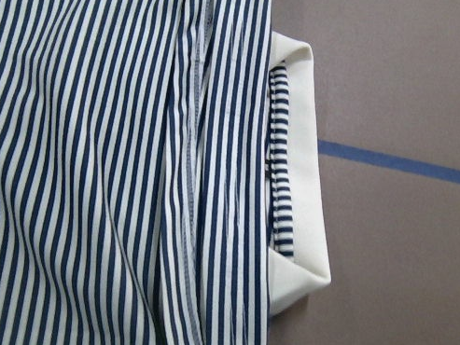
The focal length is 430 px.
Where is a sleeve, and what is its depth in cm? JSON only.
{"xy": [299, 257], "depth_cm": 23.6}
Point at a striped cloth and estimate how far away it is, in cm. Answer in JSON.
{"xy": [105, 122], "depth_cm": 24.6}
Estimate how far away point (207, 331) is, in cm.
21.6
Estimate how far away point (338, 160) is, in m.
0.279
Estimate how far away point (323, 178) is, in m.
0.273
